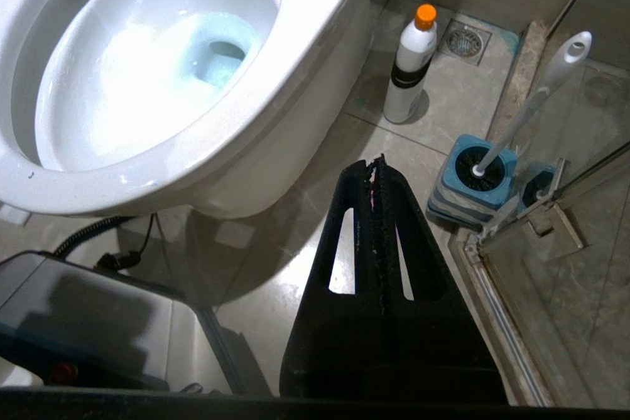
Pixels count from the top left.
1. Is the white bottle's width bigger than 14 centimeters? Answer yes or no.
no
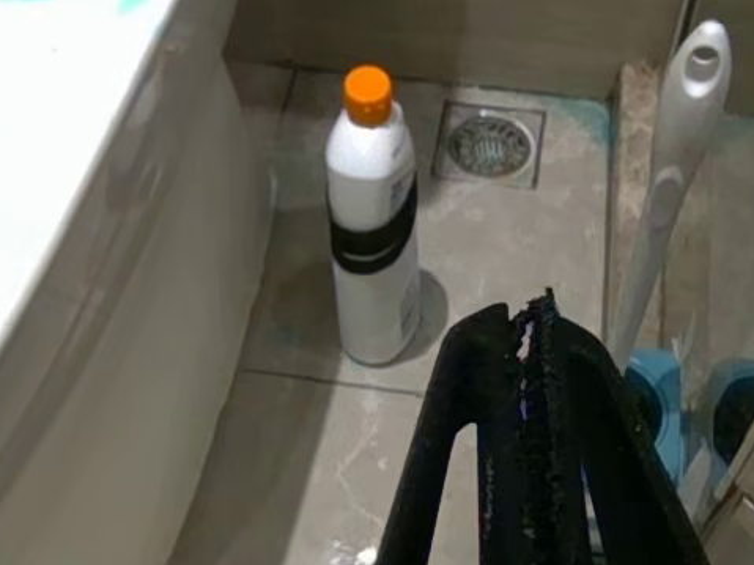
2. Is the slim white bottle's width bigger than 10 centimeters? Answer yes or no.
no
